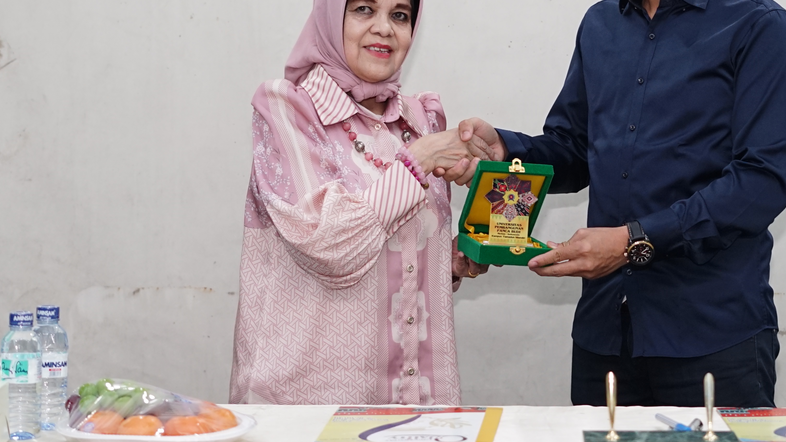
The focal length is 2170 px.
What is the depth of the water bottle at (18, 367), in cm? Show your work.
Edge pixels: (20, 311), (20, 440)
Actual size ≈ 18.0 cm
Size in the image = 440 − 311 = 129 px
Depth = focal length × actual size / size in the image = 2170 × 18.0 / 129 = 302.8 cm
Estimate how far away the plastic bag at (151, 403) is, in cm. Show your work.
Edge pixels: (66, 406), (233, 413)
Actual size ≈ 22.9 cm
Size in the image = √((233 − 66)² + (413 − 406)²) = 167 px
Depth = focal length × actual size / size in the image = 2170 × 22.9 / 167 = 297.6 cm
